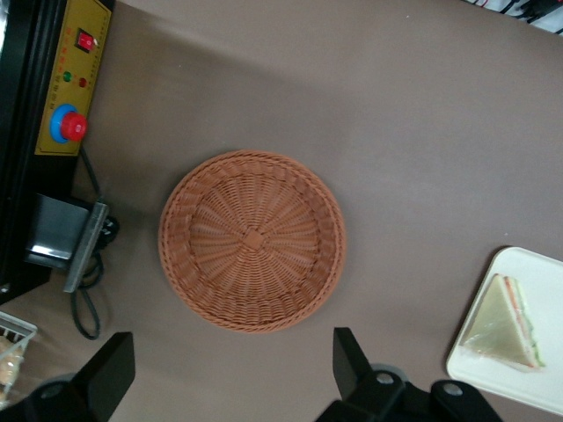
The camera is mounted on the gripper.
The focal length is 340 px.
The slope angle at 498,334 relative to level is 87°.
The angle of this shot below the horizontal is 81°.
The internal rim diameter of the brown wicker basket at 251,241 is 27.2 cm.
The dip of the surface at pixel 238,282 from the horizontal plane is 2°.
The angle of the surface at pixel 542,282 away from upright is 90°.
